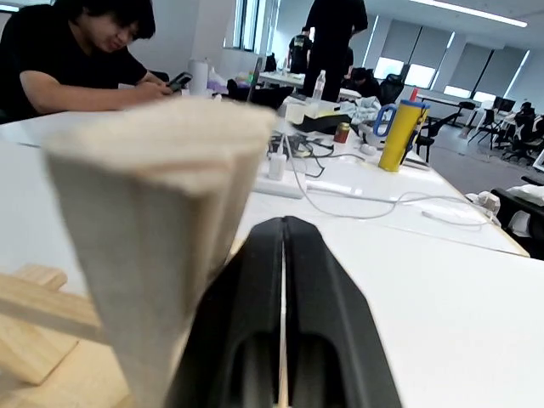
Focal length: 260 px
From the camera, how far is the spot at pixel <323, 172>, in centimeters? Round it. 69
How far from the camera would you say the spot at pixel <308, 184> is, in centimeters? Round it. 61
How far from the spot at pixel <336, 129> is the spot at pixel <308, 184>, in centimeters? Round it. 58
